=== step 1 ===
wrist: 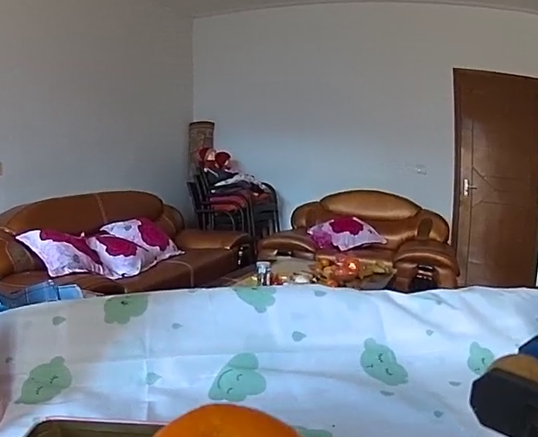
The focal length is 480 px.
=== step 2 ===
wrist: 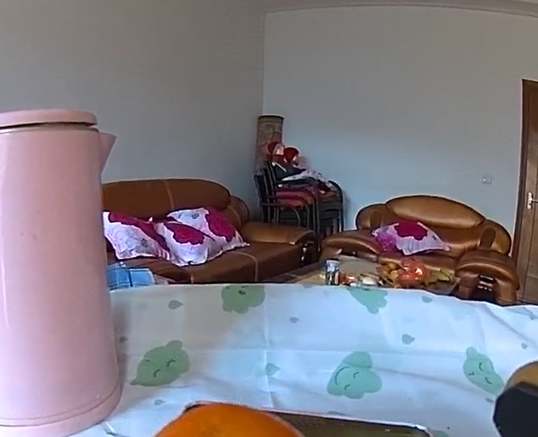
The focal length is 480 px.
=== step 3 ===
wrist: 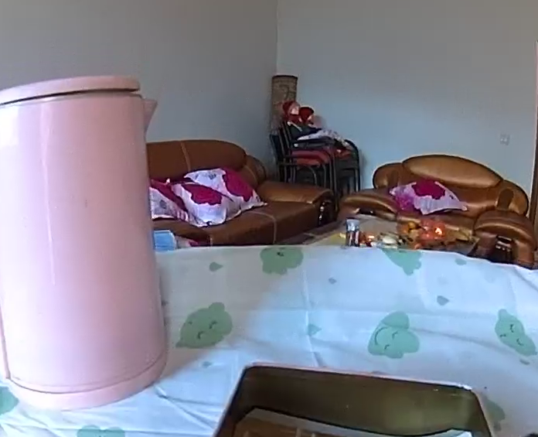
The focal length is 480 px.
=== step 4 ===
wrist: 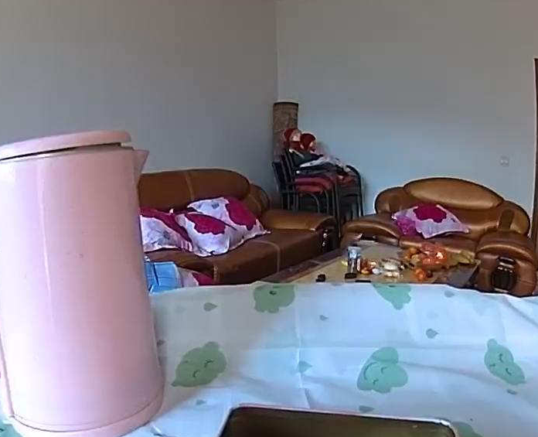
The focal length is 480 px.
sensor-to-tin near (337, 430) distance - 0.28 metres
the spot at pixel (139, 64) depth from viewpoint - 3.23 metres
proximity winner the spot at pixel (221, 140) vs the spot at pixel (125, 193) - the spot at pixel (125, 193)
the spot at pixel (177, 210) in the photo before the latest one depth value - 2.51 metres
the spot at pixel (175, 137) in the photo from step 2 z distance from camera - 3.73 metres
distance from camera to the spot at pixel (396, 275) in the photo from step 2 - 2.16 metres
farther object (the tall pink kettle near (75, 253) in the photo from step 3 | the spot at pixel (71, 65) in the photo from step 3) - the spot at pixel (71, 65) in the photo from step 3
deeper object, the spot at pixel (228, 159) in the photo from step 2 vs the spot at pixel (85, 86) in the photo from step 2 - the spot at pixel (228, 159) in the photo from step 2
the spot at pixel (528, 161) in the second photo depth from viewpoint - 3.88 metres
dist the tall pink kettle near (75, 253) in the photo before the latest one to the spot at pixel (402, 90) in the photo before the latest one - 4.42 metres
